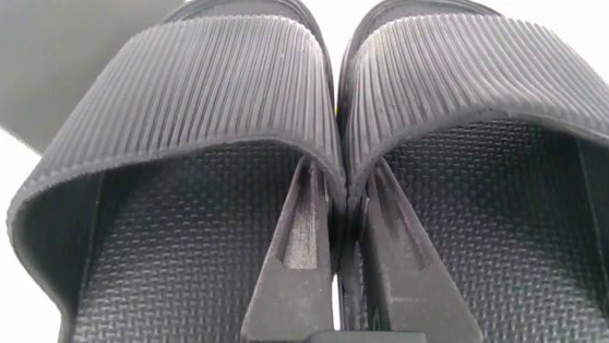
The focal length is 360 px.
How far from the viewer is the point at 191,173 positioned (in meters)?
0.122

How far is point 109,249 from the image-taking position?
113 mm

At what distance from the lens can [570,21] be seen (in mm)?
304

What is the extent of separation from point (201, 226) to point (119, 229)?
26mm

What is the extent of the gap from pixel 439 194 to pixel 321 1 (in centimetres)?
32.8

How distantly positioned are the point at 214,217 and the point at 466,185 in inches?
3.29

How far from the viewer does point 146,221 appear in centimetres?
11.6

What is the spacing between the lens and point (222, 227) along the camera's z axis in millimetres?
115

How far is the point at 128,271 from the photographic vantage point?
0.110 m

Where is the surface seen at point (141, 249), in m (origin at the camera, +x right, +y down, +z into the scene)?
(-0.051, 0.025, 0.113)

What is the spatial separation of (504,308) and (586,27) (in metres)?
0.314

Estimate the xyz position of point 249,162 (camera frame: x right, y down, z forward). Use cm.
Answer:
(-1.8, -0.3, 12.1)

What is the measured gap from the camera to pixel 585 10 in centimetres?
30.5

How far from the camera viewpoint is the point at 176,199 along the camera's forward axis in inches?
4.71
